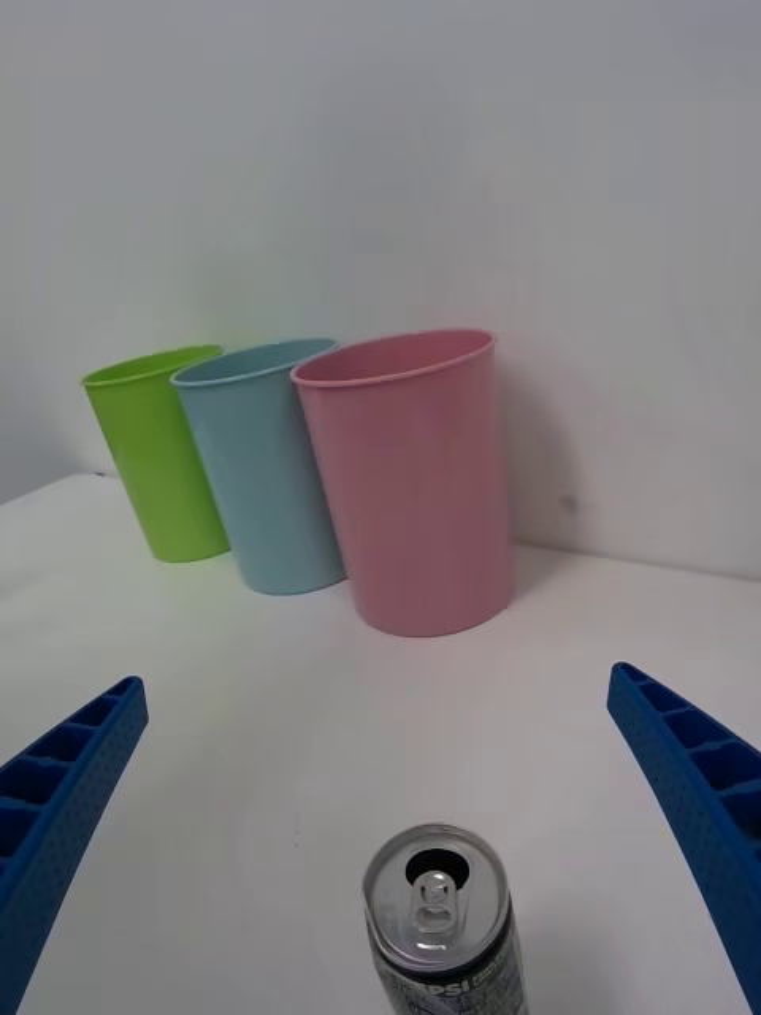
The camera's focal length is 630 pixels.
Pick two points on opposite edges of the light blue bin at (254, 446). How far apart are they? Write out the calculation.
Physical span ~ 25.8 cm
Opposite edges: (253, 347), (262, 590)
Span in the image = sqrt((262 - 253)**2 + (590 - 347)**2) = 243 px
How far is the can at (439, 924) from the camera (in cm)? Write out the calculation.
Physical span ~ 4.9 cm
Opposite edges: (369, 934), (512, 914)
Span in the image = sqrt((512 - 369)**2 + (934 - 914)**2) = 144 px
Depth = focal length * physical span / span in the image = 630 * 4.9 / 144 = 21.4 cm
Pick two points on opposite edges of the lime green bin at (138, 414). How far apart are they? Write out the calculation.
Physical span ~ 25.5 cm
Opposite edges: (151, 355), (159, 558)
Span in the image = sqrt((159 - 151)**2 + (558 - 355)**2) = 203 px
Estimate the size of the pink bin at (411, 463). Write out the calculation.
Physical span ~ 26.3 cm
Opposite edges: (390, 337), (420, 635)
Span in the image = sqrt((420 - 390)**2 + (635 - 337)**2) = 300 px
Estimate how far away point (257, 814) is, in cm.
38.5
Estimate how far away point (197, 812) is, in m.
0.395
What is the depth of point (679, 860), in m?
0.311
